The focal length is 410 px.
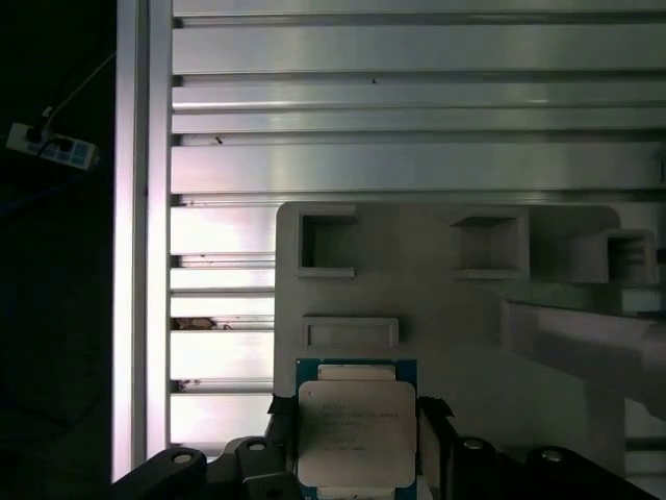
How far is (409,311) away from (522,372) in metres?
0.08

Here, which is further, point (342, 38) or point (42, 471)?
point (42, 471)

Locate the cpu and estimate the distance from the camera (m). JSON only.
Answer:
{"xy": [356, 431], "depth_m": 0.148}

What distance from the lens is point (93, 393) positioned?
107.0 cm

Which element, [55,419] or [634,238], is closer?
[634,238]

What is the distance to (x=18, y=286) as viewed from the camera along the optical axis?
3.525 ft

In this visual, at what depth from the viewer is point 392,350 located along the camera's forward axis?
252 millimetres

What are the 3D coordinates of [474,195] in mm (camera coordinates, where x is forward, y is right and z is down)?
(266, 92, -39)

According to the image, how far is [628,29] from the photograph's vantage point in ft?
0.88

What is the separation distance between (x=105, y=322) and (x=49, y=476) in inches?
17.06

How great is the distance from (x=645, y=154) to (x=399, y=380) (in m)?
0.24

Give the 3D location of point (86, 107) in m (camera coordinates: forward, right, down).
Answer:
(1.103, -0.661, -0.400)

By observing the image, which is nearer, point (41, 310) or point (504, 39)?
point (504, 39)

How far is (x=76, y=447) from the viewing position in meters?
1.07

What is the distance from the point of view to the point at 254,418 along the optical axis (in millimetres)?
260

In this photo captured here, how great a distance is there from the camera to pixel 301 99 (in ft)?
0.88

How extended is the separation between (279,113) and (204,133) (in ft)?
0.17

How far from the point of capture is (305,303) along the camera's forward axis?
10.07 inches
